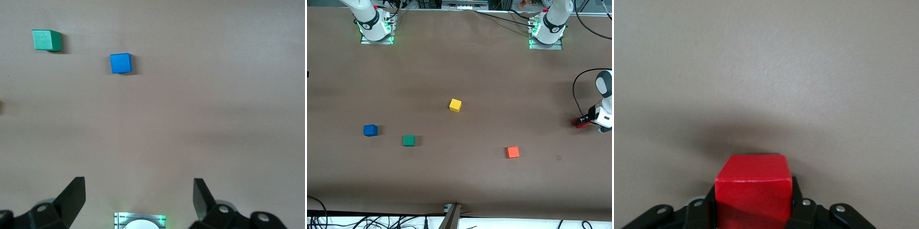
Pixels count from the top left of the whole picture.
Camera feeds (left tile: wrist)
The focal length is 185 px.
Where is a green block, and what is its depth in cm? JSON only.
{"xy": [46, 40], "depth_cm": 47.3}
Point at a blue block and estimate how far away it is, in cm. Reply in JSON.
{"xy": [121, 63], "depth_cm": 48.5}
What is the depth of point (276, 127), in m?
0.582
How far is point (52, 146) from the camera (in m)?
0.618
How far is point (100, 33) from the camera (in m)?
0.514
